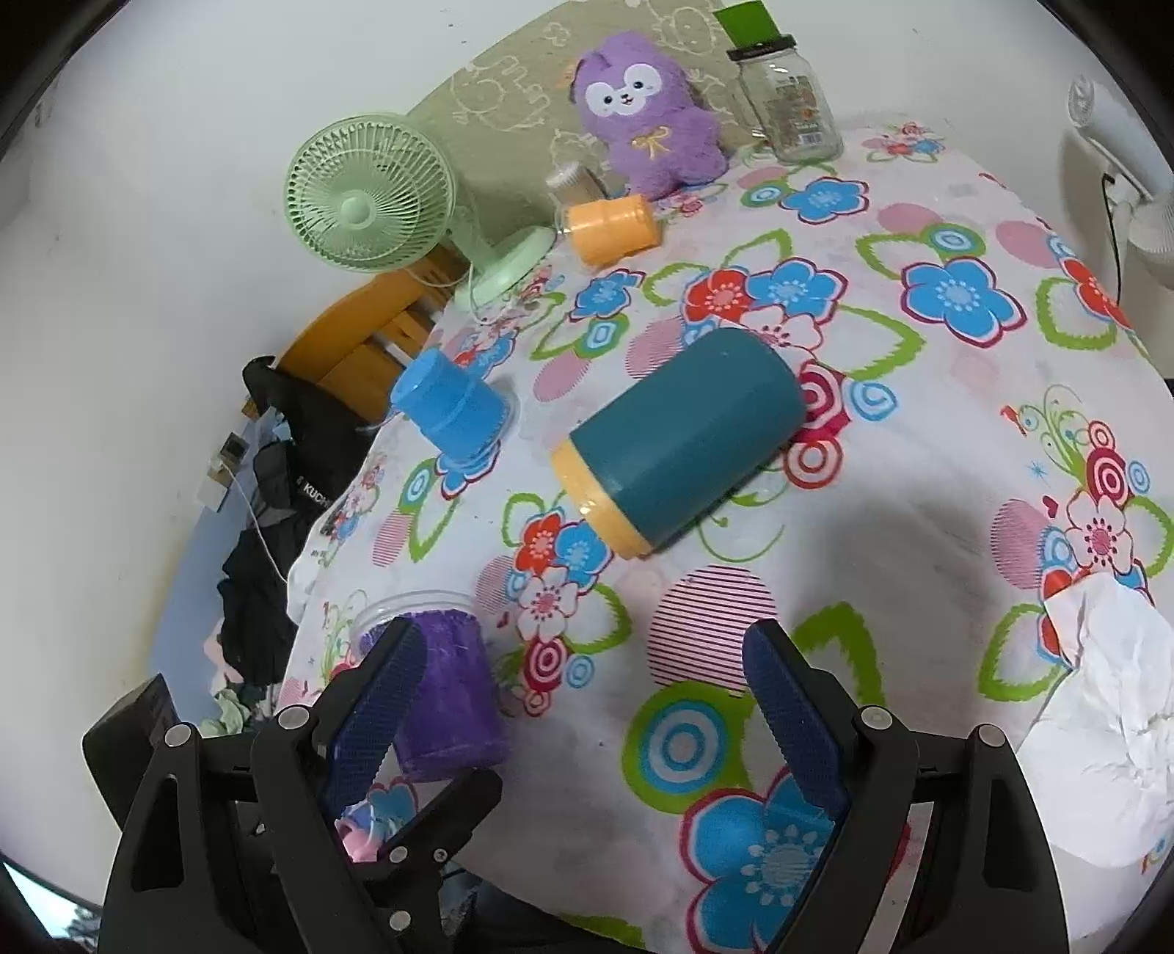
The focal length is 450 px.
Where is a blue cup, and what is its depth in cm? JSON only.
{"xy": [454, 409], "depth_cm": 31.3}
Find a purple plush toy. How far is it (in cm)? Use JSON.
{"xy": [666, 120], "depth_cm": 34.8}
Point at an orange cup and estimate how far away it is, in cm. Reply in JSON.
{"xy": [609, 230], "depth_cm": 35.5}
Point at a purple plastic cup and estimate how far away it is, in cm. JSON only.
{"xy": [450, 730], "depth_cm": 16.7}
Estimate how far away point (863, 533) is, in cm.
16.0
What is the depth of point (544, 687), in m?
0.210
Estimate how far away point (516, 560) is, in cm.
26.7
